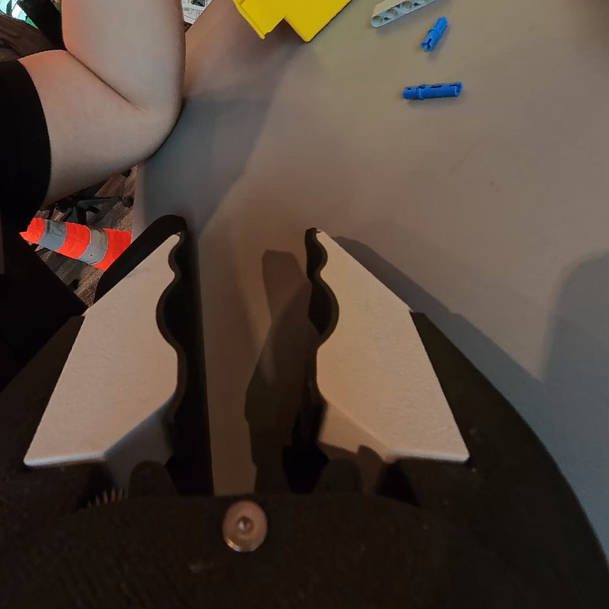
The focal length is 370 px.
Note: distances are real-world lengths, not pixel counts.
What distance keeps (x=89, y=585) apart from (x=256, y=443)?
11.5cm

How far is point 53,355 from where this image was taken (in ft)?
0.248

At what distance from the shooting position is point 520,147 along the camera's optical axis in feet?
0.438

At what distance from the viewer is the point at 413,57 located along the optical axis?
17.7 centimetres

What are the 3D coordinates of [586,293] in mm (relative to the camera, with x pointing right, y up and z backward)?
(73, 4, -112)

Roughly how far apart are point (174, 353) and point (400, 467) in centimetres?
4.8

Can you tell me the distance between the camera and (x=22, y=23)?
165.0 centimetres

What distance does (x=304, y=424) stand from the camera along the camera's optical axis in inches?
5.79

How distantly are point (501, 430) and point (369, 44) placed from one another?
0.682 ft

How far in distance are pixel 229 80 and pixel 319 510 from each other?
33.0 cm

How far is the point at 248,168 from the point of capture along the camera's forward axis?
0.753 feet

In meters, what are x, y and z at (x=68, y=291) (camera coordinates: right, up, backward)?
(-0.184, 0.011, -0.268)

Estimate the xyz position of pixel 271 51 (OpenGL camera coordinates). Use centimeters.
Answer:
(-2.6, 19.5, -26.6)

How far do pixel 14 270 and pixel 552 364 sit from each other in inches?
11.36

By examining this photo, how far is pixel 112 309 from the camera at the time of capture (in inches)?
3.50

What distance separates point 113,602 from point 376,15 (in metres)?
0.248

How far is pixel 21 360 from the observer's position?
0.208 meters

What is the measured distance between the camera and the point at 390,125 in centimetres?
17.1
